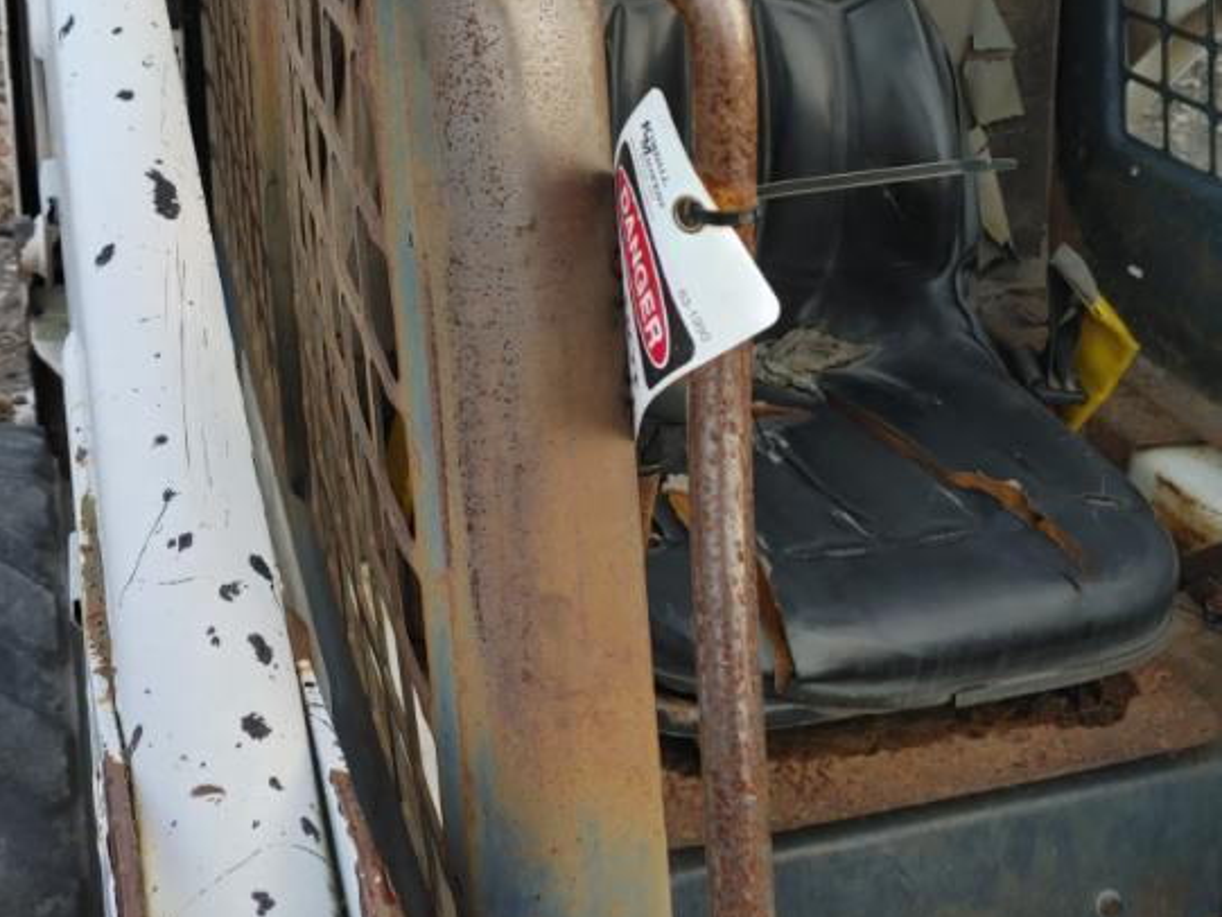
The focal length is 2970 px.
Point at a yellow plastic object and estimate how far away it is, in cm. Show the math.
Position in the image: (1098, 357)
Opposite edges: (1083, 425), (1112, 306)
Size in the image = √((1112 − 1083)² + (425 − 306)²) = 122 px
Real size ≈ 9.6 cm
Distance = focal length × real size / size in the image = 2970 × 9.6 / 122 = 233.7 cm
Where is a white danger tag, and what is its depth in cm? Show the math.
Position in the image: (678, 258)
Opposite edges: (647, 95), (696, 367)
Size in the image = √((696 − 647)² + (367 − 95)²) = 276 px
Real size ≈ 13.2 cm
Distance = focal length × real size / size in the image = 2970 × 13.2 / 276 = 142.0 cm
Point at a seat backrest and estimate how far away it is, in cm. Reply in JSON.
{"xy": [809, 53], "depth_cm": 230.5}
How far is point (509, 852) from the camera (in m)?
1.528
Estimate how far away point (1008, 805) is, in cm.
196.7
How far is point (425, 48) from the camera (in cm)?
151.9
